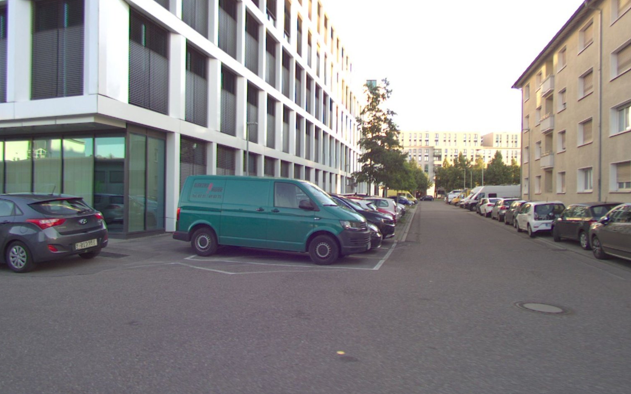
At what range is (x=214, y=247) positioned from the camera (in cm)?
989

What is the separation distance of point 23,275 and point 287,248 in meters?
4.98

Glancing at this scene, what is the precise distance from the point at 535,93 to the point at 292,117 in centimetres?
2120

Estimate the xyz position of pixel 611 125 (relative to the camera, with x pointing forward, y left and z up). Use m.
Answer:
(21.17, -15.00, 3.54)

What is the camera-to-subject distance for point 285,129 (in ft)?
87.5

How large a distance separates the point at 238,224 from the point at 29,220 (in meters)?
4.04

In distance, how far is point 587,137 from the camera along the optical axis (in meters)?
24.8

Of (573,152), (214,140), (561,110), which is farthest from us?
(561,110)

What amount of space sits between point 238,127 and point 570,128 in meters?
21.3

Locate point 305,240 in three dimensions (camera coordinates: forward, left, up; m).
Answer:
(9.23, 0.22, -0.95)

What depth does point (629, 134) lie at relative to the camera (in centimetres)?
1925

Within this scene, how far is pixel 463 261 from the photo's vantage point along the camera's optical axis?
1028cm

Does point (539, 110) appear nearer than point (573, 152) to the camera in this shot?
No

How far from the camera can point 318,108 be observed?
115 feet

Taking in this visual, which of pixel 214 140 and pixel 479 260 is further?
pixel 214 140

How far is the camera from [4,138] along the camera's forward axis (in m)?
13.9

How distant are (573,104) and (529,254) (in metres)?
18.8

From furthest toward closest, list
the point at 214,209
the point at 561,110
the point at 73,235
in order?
the point at 561,110
the point at 214,209
the point at 73,235

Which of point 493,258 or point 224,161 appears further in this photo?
point 224,161

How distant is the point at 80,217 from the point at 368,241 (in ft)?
19.9

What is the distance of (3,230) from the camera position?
7.65 metres

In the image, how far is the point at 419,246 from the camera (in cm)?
1415

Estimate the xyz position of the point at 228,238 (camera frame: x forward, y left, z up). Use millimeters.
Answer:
(9693, 2039, -942)
